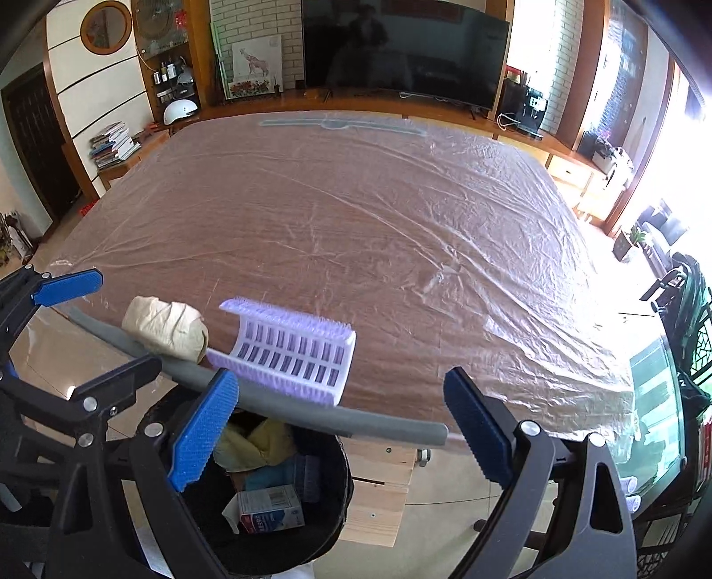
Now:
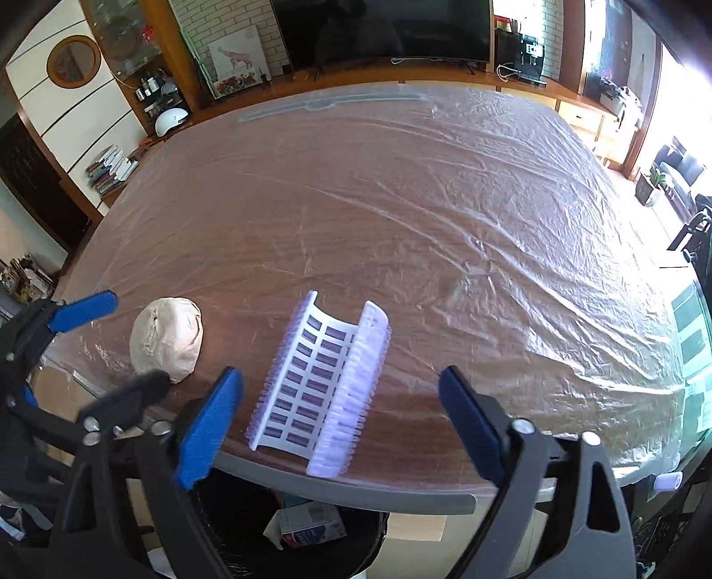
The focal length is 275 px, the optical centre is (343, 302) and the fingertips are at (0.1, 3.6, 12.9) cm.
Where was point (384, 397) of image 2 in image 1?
[370, 350]
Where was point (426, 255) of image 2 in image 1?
[410, 253]
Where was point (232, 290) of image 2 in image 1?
[246, 257]
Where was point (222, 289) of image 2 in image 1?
[238, 255]
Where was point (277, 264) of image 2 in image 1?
[289, 243]
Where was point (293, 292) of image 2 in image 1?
[301, 265]
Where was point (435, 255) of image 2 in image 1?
[418, 254]
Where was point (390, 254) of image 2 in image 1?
[382, 249]
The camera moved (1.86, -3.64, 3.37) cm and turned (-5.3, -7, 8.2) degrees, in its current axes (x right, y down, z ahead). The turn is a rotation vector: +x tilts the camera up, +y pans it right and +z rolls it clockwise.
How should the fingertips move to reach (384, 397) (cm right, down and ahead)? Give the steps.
Same point in image 1: (370, 350)
Lens distortion: small
With the camera's turn undone = (370, 350) rotated by (5.3, 7, -8.2) degrees = (409, 318)
Disparity in y = 318 − 397 = -79 px
Pixels from centre = 318 − 302 = 16 px
Depth = (focal length × move down − pixels from centre × move ahead) ÷ disparity = (275 × (-3.64) − 16 × 3.37) ÷ (-79) = (-1001 − 53.92) ÷ (-79) = -1054.92 ÷ (-79) = 13.4 cm
Right of the camera ≈ 2.1 cm
Down from the camera ≈ 4.9 cm
Offset = (right, down, depth) − fingertips = (2.1, 4.9, 13.4) − (0.1, 3.6, 12.9) = (2.0, 1.3, 0.5) cm
Would the fingertips close on that exact spot? maybe
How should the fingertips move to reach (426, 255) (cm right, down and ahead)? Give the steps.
Same point in image 1: (410, 253)
Lens distortion: small
With the camera's turn undone = (410, 253) rotated by (5.3, 7, -8.2) degrees = (439, 212)
Disparity in y = 212 − 255 = -43 px
Pixels from centre = 212 − 302 = -90 px
Depth = (focal length × move down − pixels from centre × move ahead) ÷ disparity = (275 × (-3.64) − (-90) × 3.37) ÷ (-43) = (-1001 − (-303.3)) ÷ (-43) = -697.7 ÷ (-43) = 16.2 cm
Right of the camera ≈ 5.1 cm
Down from the camera ≈ -2.9 cm
Offset = (right, down, depth) − fingertips = (5.1, -2.9, 16.2) − (0.1, 3.6, 12.9) = (5.0, -6.5, 3.3) cm
Would the fingertips close on that exact spot? no
